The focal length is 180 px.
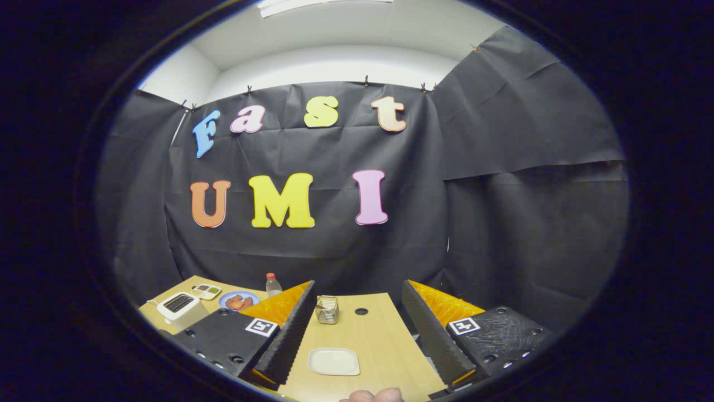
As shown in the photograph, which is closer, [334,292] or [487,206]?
[487,206]

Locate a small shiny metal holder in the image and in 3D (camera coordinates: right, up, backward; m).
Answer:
(327, 310), at (-0.126, -0.444, -0.534)

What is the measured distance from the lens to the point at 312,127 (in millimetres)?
883

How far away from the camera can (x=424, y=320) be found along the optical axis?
0.274 ft

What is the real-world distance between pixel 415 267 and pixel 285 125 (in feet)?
3.83

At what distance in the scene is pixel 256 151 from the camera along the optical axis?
0.84 m

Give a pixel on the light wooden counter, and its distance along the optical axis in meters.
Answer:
(385, 335), 0.443 meters

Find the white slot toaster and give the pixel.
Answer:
(179,306)

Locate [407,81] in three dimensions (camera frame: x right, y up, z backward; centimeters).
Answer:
(31.0, 96.1, -92.4)

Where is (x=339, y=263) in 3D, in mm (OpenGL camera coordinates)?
(-117, -358, -892)

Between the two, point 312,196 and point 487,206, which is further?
point 312,196

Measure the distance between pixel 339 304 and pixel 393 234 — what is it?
1.594 feet

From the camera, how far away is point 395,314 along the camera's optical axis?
1.896 feet

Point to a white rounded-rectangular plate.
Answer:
[333,361]

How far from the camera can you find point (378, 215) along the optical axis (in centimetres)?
89.9

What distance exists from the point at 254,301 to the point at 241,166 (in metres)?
0.82

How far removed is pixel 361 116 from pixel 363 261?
0.92 meters

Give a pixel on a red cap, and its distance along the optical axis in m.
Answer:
(271, 276), 0.535 m

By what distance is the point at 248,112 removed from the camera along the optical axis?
0.83 m

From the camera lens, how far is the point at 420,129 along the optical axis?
90.2cm

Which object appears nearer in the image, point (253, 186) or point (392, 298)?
point (253, 186)

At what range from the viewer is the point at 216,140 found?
2.592 ft

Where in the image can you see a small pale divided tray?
(207,291)
